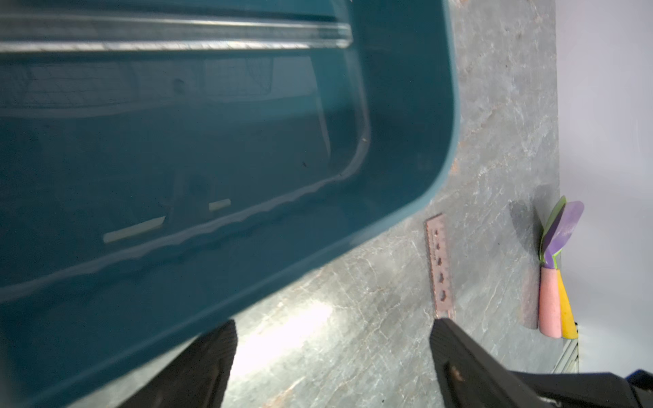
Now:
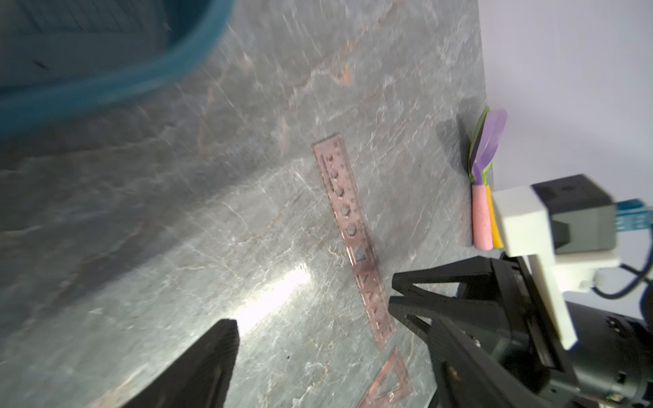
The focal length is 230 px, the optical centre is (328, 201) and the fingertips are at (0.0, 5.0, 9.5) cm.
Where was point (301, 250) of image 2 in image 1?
[405, 306]
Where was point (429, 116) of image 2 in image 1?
[510, 200]
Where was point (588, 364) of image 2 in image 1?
out of view
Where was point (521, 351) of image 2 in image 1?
out of view
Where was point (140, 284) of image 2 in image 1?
[313, 312]
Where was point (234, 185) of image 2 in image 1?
[375, 247]
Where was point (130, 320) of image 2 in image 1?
[303, 340]
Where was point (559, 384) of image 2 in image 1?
out of view
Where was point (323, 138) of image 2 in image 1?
[433, 215]
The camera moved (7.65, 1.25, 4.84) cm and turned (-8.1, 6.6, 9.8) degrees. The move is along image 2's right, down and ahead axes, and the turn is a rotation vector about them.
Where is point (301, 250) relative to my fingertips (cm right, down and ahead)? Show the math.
Match in image 1: (405, 306)
Lens distortion: small
Corrected for the turn = (405, 306) rotated by (8.1, -6.6, -9.8) degrees = (386, 255)
Disparity in x = 386 - 301 = 85 px
Pixels from centre = 386 - 328 = 58 px
Depth = (focal length × move right - pixels from centre × move ahead) / disparity = (230 × 7.65 - 58 × 4.84) / 85 = (1759.5 - 280.72) / 85 = 1478.78 / 85 = 17.4 cm
Right of the camera ≈ -2.1 cm
Down from the camera ≈ 3.5 cm
Offset = (right, down, depth) - fingertips = (-2.1, 3.5, 17.4) - (0.0, 5.0, 9.5) = (-2.1, -1.5, 7.9) cm
Between the fingers? no
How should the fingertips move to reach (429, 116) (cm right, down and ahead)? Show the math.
Match in image 1: (510, 200)
Lens distortion: small
Corrected for the turn = (510, 200) rotated by (8.1, -6.6, -9.8) degrees = (468, 142)
Disparity in x = 468 - 429 = 39 px
Pixels from centre = 468 - 328 = 140 px
Depth = (focal length × move right - pixels from centre × move ahead) / disparity = (230 × 7.65 - 140 × 4.84) / 39 = (1759.5 - 677.6) / 39 = 1081.9 / 39 = 27.7 cm
Right of the camera ≈ 12.1 cm
Down from the camera ≈ -9.6 cm
Offset = (right, down, depth) - fingertips = (12.1, -9.6, 27.7) - (0.0, 5.0, 9.5) = (12.1, -14.6, 18.2) cm
Between the fingers? no
